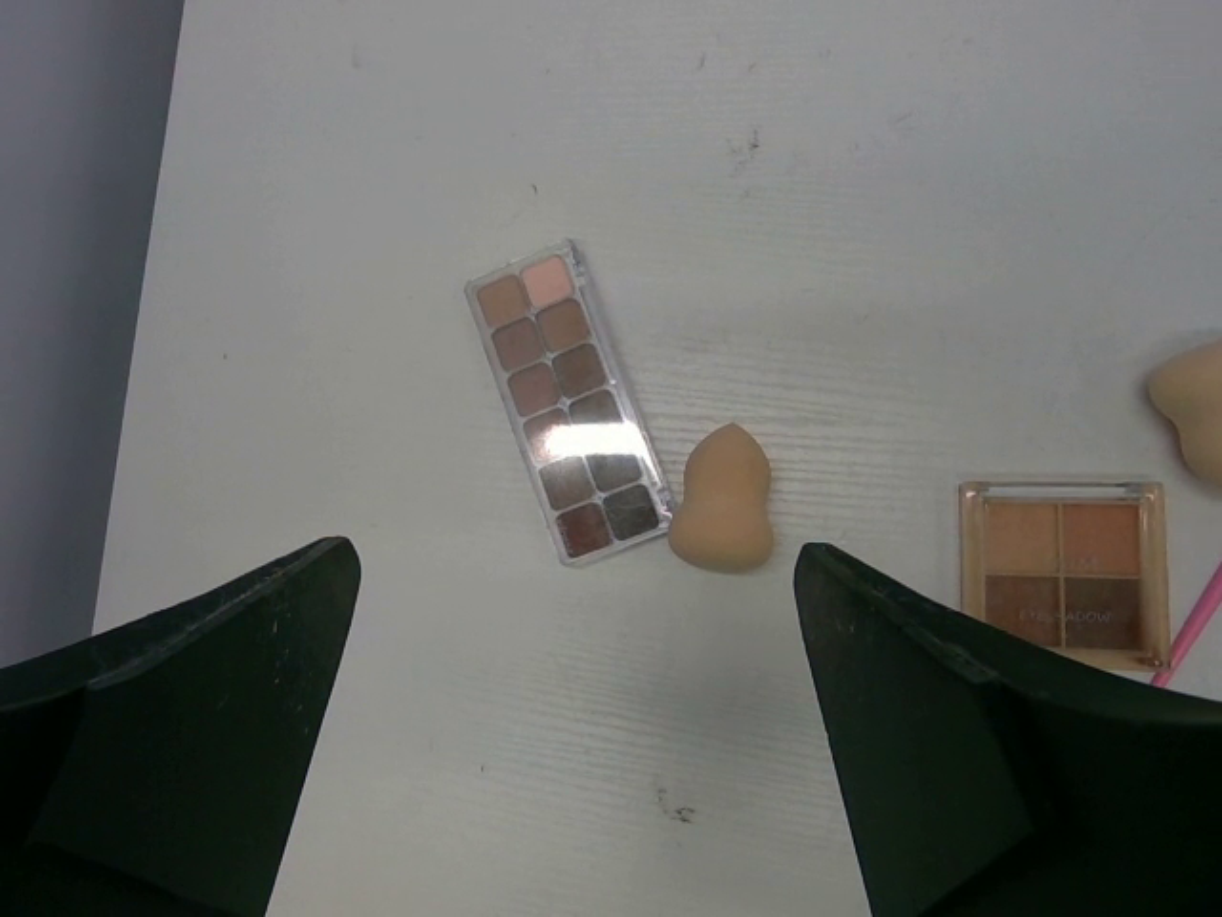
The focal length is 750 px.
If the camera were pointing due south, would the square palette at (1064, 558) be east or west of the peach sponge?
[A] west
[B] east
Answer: A
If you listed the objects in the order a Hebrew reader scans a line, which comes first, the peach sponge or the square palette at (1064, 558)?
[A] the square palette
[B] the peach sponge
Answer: A
